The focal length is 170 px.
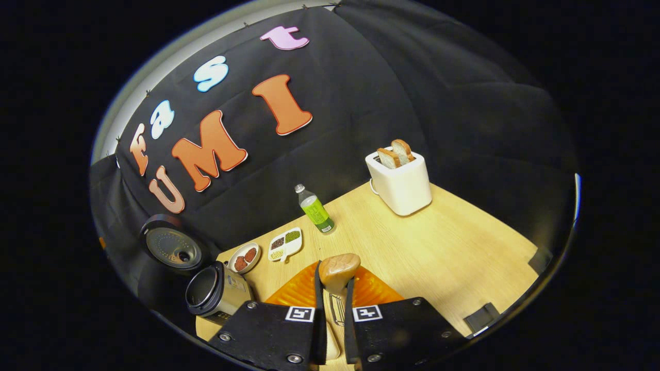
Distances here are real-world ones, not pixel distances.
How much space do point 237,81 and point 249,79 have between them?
2.37 inches

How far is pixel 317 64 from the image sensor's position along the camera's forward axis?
523mm

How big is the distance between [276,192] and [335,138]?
389 millimetres

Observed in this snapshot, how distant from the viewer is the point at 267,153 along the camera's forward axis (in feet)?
2.165

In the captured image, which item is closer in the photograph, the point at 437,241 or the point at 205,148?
the point at 437,241

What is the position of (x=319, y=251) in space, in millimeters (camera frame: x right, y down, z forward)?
(-38, 225, 497)

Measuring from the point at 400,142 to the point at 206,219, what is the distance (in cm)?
101.0

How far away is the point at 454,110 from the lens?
464mm

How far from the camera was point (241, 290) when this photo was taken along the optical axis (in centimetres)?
33.8

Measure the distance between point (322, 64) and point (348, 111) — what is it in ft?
0.939

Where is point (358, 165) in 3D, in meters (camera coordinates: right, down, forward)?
(0.127, -0.128, 0.752)

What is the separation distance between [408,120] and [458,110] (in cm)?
28.1

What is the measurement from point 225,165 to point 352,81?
71.4 centimetres

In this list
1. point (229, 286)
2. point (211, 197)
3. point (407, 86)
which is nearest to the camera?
point (229, 286)

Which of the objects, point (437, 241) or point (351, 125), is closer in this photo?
point (437, 241)

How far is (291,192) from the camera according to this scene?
754 mm

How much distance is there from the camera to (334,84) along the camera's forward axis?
1.896ft

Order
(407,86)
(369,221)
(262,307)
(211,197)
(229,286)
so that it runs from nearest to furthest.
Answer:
(262,307), (229,286), (369,221), (407,86), (211,197)

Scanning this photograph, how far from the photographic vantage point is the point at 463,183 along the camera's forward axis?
63.6 cm

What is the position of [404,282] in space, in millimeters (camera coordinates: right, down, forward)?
(151, 218, 266)

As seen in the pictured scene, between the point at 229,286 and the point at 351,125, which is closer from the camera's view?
the point at 229,286

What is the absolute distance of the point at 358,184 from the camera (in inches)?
31.19

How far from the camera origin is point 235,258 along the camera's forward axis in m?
0.646
